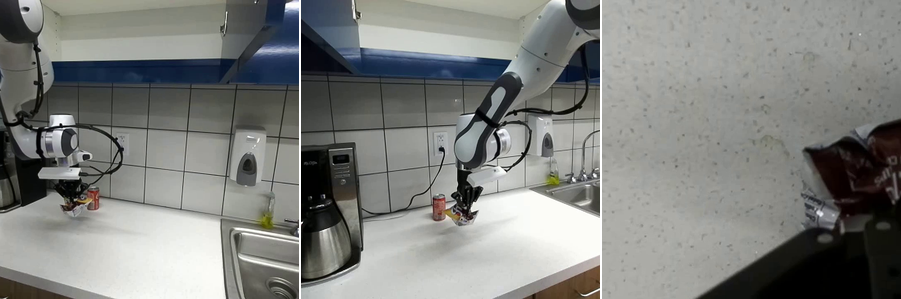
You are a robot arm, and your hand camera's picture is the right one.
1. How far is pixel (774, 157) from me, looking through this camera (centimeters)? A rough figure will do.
27 centimeters.
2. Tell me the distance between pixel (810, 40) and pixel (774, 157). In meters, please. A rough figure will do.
0.08 meters.
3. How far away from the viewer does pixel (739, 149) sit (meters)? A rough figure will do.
0.27 meters.
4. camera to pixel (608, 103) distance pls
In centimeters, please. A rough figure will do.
27 centimeters.
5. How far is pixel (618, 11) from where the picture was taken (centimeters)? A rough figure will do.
25 centimeters.
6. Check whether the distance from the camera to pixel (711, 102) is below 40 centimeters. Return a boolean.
True
